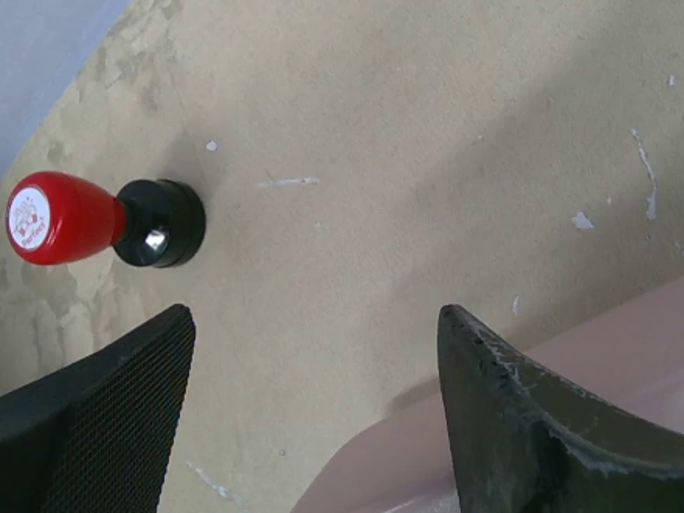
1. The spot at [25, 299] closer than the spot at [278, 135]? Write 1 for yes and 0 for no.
0
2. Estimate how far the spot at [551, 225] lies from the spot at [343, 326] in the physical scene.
The segment joining the spot at [343, 326] and the spot at [551, 225] has a length of 90 millimetres.
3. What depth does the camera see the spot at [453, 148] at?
Seen from the camera, the spot at [453, 148] lies at a depth of 225 millimetres.
